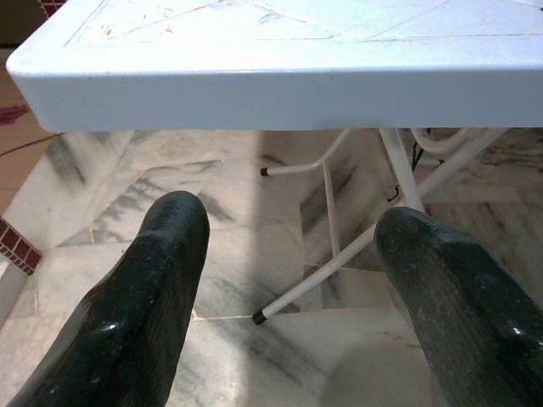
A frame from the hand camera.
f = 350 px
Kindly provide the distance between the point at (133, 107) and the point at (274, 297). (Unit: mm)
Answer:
The distance is about 721 mm.
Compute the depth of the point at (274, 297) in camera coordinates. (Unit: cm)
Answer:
Depth: 85.7 cm.
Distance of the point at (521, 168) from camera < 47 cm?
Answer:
nope
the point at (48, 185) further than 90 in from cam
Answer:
nope
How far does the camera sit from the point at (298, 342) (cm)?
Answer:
About 79.8 cm.
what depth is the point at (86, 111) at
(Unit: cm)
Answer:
Somewhere near 20.4 cm.
